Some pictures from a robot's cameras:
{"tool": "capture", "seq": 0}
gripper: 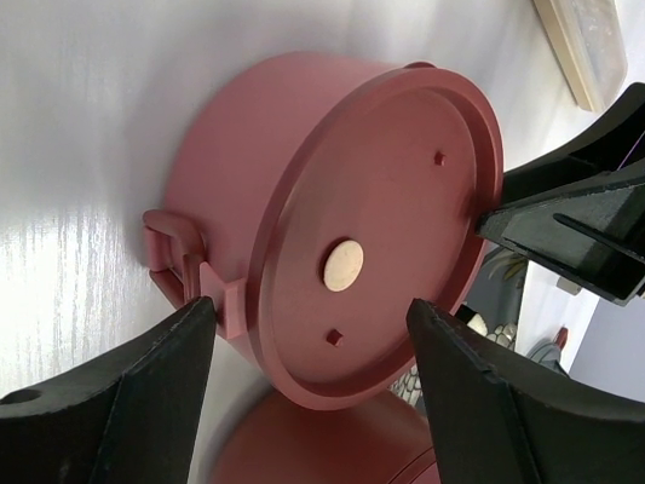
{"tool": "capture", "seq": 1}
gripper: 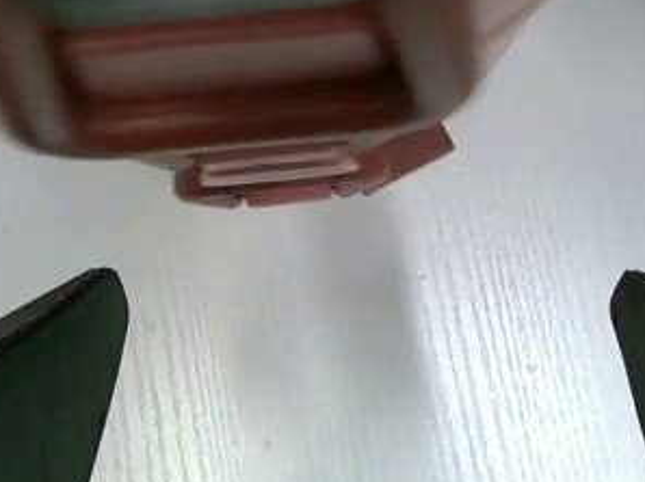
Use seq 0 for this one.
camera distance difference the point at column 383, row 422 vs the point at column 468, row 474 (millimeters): 150
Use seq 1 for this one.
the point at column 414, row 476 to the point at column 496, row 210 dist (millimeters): 91
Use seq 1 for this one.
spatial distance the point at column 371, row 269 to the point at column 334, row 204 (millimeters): 25
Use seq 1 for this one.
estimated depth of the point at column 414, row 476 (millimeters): 278
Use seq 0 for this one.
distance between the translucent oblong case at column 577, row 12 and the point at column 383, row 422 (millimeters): 305
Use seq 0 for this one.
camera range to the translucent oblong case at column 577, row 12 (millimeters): 327
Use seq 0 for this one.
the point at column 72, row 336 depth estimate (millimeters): 182
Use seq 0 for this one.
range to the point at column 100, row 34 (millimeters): 152
